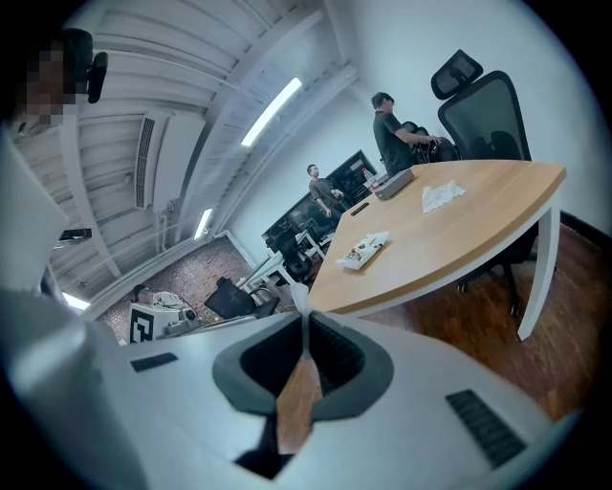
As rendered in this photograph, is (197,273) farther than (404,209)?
Yes

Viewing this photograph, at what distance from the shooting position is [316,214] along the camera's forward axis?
3576 millimetres

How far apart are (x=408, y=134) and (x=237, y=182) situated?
352.2 cm

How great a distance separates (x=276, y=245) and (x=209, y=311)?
10.711ft

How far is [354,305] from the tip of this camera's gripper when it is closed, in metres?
0.252

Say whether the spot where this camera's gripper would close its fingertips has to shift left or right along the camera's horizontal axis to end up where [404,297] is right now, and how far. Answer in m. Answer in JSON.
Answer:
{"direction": "right", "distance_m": 0.213}

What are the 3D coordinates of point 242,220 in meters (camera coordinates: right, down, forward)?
(-2.058, -0.725, 4.446)

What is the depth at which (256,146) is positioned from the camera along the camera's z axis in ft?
9.262

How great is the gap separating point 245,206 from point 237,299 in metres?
3.244

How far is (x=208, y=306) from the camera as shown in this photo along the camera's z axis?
1.407m

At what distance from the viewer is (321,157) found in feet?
9.563

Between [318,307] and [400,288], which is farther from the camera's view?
[318,307]

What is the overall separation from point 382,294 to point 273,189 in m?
3.821

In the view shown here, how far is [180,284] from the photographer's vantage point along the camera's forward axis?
3.140 m

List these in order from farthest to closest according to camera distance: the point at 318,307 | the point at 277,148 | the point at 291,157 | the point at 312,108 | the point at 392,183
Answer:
the point at 291,157
the point at 277,148
the point at 312,108
the point at 392,183
the point at 318,307

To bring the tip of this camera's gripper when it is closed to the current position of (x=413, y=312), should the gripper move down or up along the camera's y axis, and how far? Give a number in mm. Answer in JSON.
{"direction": "down", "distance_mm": 437}

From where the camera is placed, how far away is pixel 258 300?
2.479 meters

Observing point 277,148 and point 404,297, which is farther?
point 277,148

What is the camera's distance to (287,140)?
2.539 m

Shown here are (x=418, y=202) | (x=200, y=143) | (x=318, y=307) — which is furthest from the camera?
(x=200, y=143)

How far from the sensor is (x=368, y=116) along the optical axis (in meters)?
2.156

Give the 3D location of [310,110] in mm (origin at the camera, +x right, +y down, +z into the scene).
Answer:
(80, -2360, 2046)

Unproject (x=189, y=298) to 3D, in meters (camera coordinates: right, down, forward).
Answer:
(-3.135, 1.494, 3.155)

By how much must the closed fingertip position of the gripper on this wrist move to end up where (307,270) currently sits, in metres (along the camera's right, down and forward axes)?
(0.029, 0.329, 1.881)

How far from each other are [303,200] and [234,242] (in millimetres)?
2996

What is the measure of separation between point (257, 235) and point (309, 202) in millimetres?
2059

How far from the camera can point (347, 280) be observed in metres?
0.399
